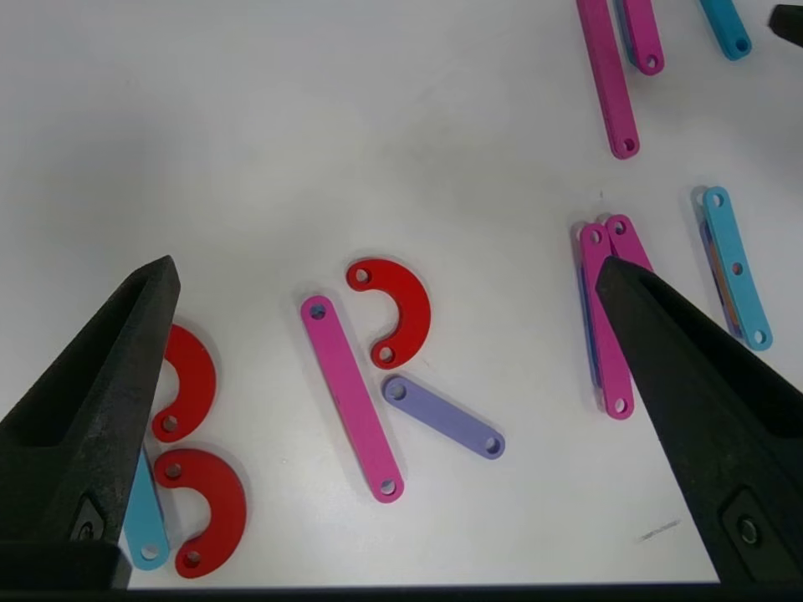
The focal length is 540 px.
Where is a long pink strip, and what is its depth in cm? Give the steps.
Pixel: (617, 395)
Edges: (591, 224), (620, 419)
Apparent span = sqrt((620 - 591)^2 + (419 - 224)^2) = 197 px
Physical span: about 13.0 cm
Distance from the camera = focal length * physical span / apparent span = 540 * 13.0 / 197 = 35.6 cm
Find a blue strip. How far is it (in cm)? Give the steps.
Pixel: (721, 222)
Edges: (711, 188), (761, 350)
Apparent span = sqrt((761 - 711)^2 + (350 - 188)^2) = 170 px
Physical span: about 11.9 cm
Distance from the camera = focal length * physical span / apparent span = 540 * 11.9 / 170 = 37.8 cm
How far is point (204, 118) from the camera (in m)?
0.33
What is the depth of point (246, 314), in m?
0.32
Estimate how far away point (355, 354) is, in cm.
33.3
